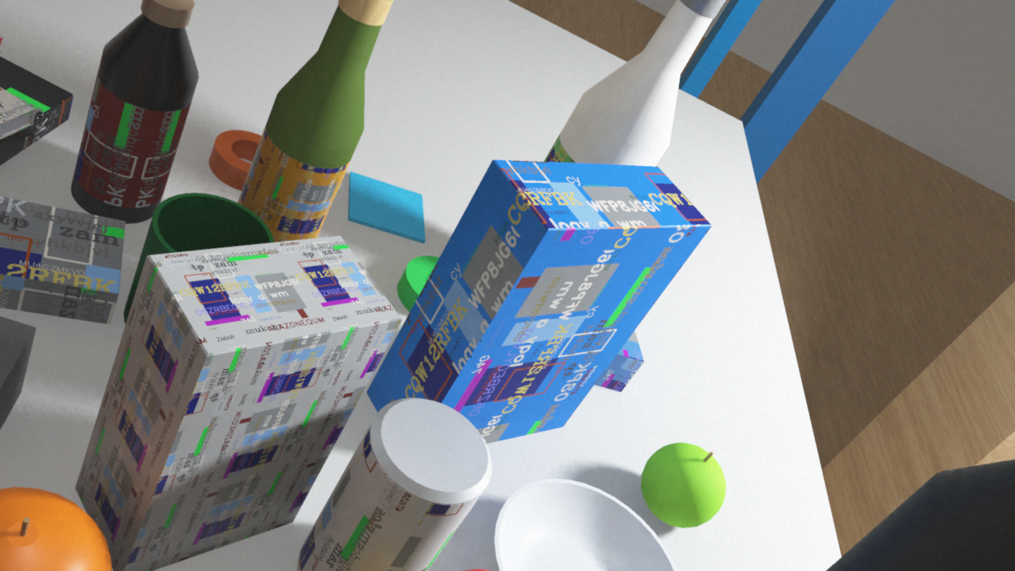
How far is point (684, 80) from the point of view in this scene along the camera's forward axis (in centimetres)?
239.2

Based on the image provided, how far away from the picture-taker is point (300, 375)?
0.44 meters

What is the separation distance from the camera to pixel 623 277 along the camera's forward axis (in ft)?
1.95

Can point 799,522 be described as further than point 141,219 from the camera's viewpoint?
Yes

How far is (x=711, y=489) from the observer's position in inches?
26.08

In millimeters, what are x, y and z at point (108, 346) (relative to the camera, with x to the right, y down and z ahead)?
(-245, 37, 584)

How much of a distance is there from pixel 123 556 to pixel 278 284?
16.3 centimetres

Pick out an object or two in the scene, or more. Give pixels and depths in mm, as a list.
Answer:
- bottle [315, 127]: 601 mm
- tile [386, 207]: 823 mm

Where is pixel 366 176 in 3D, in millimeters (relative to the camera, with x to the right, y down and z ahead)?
(-125, -97, 845)

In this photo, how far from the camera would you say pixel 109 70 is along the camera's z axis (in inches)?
23.71

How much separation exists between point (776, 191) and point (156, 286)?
11.985ft

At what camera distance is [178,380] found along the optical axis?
404 mm

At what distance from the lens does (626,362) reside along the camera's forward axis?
0.76m

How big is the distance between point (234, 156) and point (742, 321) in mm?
522

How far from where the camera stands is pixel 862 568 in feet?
1.47

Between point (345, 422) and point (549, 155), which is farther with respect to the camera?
point (549, 155)

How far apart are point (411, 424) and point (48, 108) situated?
40.5 cm

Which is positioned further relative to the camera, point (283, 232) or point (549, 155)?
point (549, 155)
